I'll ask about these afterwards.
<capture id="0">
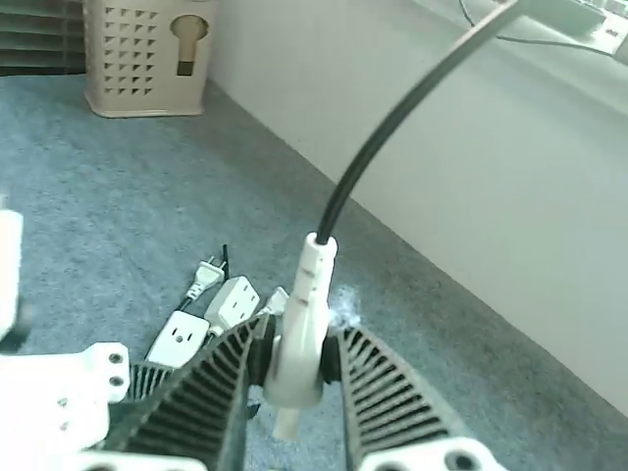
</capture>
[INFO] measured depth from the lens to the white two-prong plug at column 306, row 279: 111mm
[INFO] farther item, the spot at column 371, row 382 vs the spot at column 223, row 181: the spot at column 223, row 181
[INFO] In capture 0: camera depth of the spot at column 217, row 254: 419mm
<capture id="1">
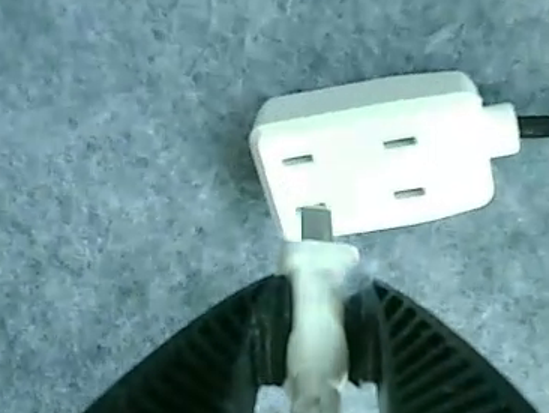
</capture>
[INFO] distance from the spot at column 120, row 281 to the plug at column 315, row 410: 78mm
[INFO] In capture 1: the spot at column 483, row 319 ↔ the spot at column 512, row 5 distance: 82mm
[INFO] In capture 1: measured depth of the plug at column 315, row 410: 119mm
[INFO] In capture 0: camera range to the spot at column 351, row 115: 560mm
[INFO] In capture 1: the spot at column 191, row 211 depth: 170mm
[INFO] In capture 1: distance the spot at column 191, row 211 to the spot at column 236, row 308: 53mm
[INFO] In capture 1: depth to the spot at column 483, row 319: 177mm
